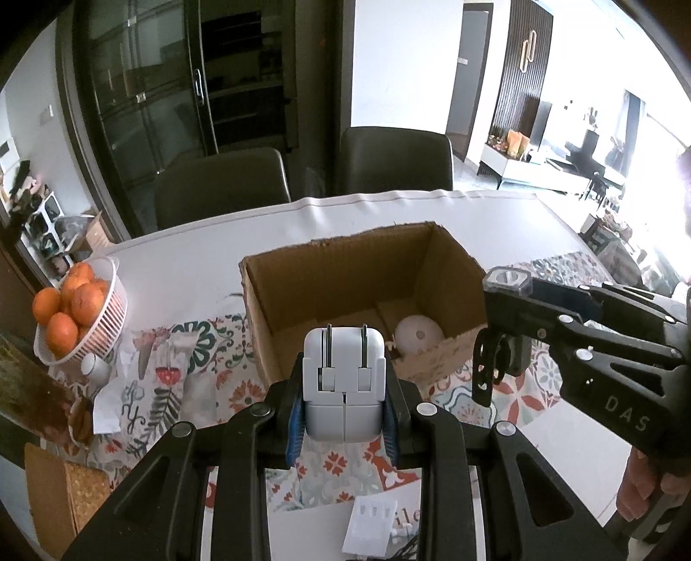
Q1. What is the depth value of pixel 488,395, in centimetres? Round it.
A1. I'd say 14 cm.

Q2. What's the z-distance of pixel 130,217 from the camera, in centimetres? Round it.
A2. It's 127 cm away.

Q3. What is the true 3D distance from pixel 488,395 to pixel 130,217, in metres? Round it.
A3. roughly 1.94 m

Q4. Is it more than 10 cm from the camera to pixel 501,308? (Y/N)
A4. Y

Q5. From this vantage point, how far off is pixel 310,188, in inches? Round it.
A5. Looks like 66 in.

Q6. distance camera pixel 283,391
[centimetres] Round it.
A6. Approximately 9 cm.

